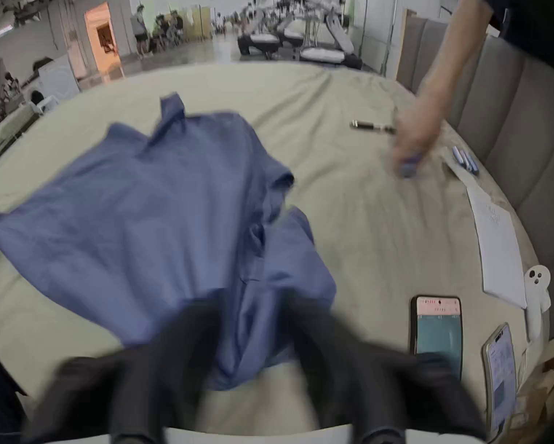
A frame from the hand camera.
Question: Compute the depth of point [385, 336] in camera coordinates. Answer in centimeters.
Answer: About 16.7 cm.

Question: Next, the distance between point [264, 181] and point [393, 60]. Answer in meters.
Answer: Straight line: 3.240 m.

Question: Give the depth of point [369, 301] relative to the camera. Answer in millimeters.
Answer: Maybe 188 mm.

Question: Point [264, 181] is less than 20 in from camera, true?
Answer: Yep

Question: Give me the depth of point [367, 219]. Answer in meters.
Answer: About 0.245 m from the camera.

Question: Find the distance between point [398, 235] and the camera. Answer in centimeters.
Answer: It's about 23.4 cm away.

